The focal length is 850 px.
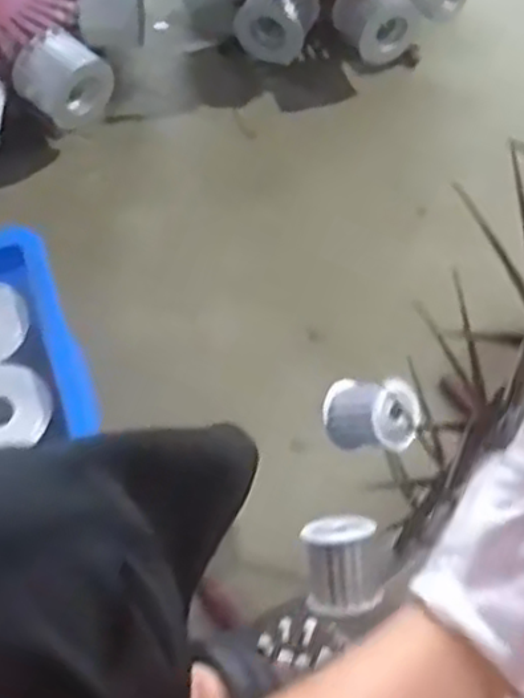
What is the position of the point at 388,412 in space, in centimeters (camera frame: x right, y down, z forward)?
(8.8, 4.4, 59.3)

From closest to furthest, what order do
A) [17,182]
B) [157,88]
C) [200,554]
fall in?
[200,554]
[17,182]
[157,88]

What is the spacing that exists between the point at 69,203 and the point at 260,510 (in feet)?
1.25

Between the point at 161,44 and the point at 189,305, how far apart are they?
36.1 cm

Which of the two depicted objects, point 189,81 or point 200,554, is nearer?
point 200,554

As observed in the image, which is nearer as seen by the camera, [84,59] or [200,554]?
[200,554]

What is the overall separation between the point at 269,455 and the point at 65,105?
39.0 centimetres

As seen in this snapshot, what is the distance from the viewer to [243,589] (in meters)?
0.70

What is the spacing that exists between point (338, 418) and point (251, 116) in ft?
1.51

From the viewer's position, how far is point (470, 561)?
0.33 meters

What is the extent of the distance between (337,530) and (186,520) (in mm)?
157

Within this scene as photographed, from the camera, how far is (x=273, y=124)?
3.120 ft

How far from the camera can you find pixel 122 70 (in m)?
0.98

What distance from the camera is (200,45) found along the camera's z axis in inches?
39.45

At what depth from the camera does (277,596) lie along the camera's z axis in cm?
70.4

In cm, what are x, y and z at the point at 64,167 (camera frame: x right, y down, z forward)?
(-21.0, -19.3, 90.7)

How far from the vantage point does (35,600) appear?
0.874 feet

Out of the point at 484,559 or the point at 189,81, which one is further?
the point at 189,81

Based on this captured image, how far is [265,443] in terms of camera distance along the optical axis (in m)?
0.77

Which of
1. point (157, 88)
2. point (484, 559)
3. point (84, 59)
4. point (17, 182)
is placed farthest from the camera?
point (157, 88)

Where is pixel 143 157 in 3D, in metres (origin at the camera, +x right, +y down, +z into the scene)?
(-0.128, -0.208, 0.917)

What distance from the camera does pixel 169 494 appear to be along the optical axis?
16.09 inches

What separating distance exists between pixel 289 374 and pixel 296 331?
0.154 ft
